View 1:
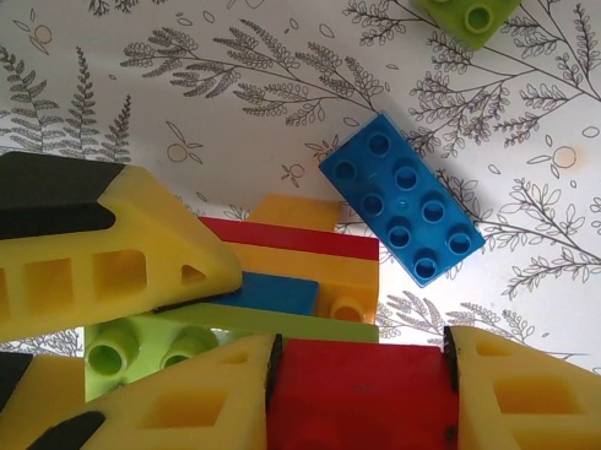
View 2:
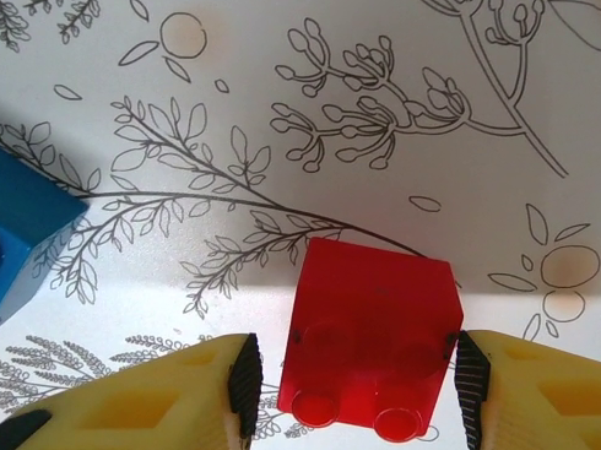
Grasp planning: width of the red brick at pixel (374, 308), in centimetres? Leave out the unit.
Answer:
3.1
